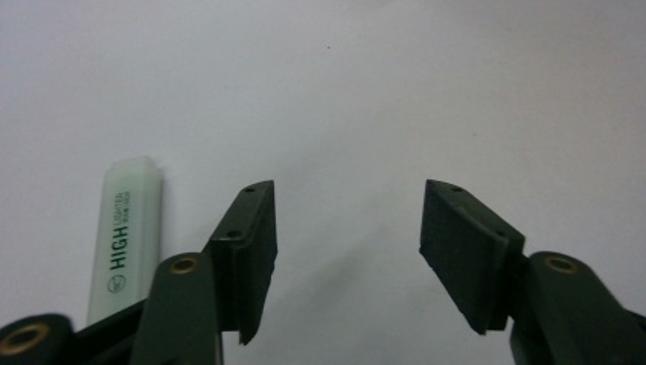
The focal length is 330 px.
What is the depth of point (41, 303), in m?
0.148
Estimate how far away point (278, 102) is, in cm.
20.3
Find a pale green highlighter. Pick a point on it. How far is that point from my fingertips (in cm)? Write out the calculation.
Where the fingertips would meet: at (351, 204), depth ~ 11.4 cm
Pale green highlighter: at (125, 234), depth ~ 15.0 cm
Forward = object depth - fingertip depth = 15.0 - 11.4 = 3.6 cm
Right of the fingertips ~ -9.9 cm
Down from the fingertips ~ 1.6 cm
Distance = sqrt(forward**2 + right**2 + down**2) = sqrt(3.6**2 + (-9.9)**2 + 1.6**2) = 10.7 cm
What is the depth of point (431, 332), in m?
0.133
